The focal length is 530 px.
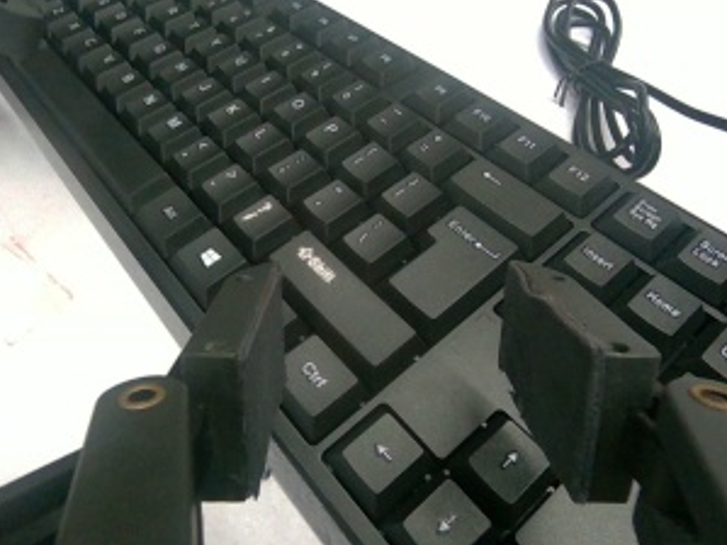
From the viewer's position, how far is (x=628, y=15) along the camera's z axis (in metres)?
0.25

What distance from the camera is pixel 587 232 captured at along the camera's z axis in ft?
0.49

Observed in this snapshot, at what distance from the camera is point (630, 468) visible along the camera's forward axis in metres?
0.07

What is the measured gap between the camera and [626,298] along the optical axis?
0.13m

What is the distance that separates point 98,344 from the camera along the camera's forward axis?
0.15 m

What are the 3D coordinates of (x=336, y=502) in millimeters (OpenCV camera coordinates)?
(-6, 49, 111)

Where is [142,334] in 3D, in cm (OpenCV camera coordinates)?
(-6.6, 1.9, 15.5)

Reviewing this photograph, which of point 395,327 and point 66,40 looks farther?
point 66,40

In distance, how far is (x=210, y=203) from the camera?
0.528 feet

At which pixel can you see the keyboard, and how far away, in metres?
[344,142], 0.171 metres

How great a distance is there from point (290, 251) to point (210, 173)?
4.6 cm

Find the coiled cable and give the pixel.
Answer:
(596, 74)

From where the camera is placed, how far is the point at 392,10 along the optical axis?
0.26 metres

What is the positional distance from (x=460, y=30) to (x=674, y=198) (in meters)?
0.12

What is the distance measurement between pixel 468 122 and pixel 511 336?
0.10m

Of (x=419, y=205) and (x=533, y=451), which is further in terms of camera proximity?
(x=419, y=205)

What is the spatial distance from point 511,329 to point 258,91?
0.445ft

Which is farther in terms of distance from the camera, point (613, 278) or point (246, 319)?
point (613, 278)

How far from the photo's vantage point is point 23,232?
0.18 metres
